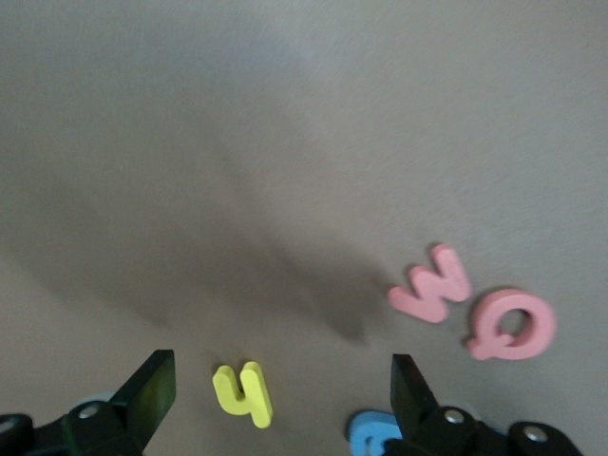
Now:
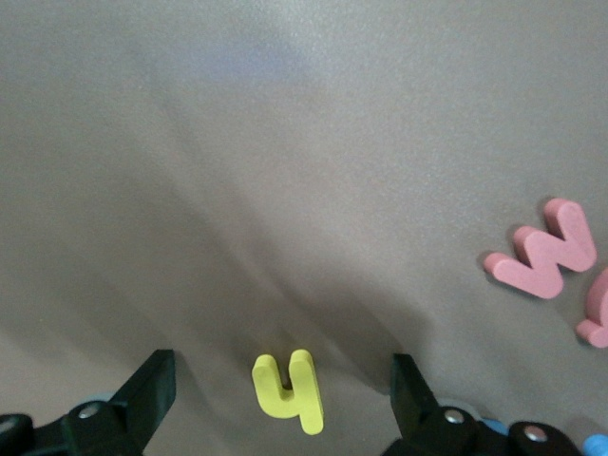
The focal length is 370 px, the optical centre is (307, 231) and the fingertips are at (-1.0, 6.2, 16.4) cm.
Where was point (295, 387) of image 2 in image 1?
[247, 391]
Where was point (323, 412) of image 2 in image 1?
[271, 411]
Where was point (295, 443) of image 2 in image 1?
[248, 434]
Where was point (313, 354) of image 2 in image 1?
[262, 366]
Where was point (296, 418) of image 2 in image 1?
[248, 415]
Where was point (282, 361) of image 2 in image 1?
[237, 369]
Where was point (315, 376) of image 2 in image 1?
[264, 383]
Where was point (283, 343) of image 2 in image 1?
[238, 356]
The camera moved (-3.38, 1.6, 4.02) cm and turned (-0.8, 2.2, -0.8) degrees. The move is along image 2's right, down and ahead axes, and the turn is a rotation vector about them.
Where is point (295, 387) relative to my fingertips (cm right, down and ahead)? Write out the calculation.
In image 1: (247, 391)
Lens distortion: small
Without the rotation = (247, 391) rotated by (0.8, -2.2, 0.8) degrees = (231, 385)
Disparity in x = 231 − 295 = -64 px
Pixels from centre = 231 − 307 = -76 px
Depth = (focal length × move right − pixels from centre × move ahead) ÷ disparity = (370 × (-3.38) − (-76) × 4.02) ÷ (-64) = (-1250.6 − (-305.52)) ÷ (-64) = -945.08 ÷ (-64) = 14.8 cm
Right of the camera = (x − centre x) × depth ÷ focal length = (295 − 307) × 14.8 ÷ 370 = -0.5 cm
Down from the camera = (y − centre y) × depth ÷ focal length = (387 − 231) × 14.8 ÷ 370 = 6.2 cm
From the fingertips = (right, down, depth) − fingertips = (-0.5, 6.2, 14.8) − (-1.0, 6.2, 16.4) = (0.5, 0.0, -1.6) cm
If I closed now, would that point be between the fingertips? yes
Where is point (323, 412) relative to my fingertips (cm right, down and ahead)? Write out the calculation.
In image 1: (271, 411)
Lens distortion: small
Without the rotation = (271, 411) rotated by (0.8, -2.2, 0.8) degrees = (254, 405)
Disparity in x = 254 − 323 = -69 px
Pixels from centre = 254 − 307 = -53 px
Depth = (focal length × move right − pixels from centre × move ahead) ÷ disparity = (370 × (-3.38) − (-53) × 4.02) ÷ (-69) = (-1250.6 − (-213.06)) ÷ (-69) = -1037.54 ÷ (-69) = 15.0 cm
Right of the camera = (x − centre x) × depth ÷ focal length = (323 − 307) × 15.0 ÷ 370 = 0.6 cm
Down from the camera = (y − centre y) × depth ÷ focal length = (412 − 231) × 15.0 ÷ 370 = 7.3 cm
From the fingertips = (right, down, depth) − fingertips = (0.6, 7.3, 15.0) − (-1.0, 6.2, 16.4) = (1.6, 1.1, -1.4) cm
If I closed now, would that point be between the fingertips? maybe
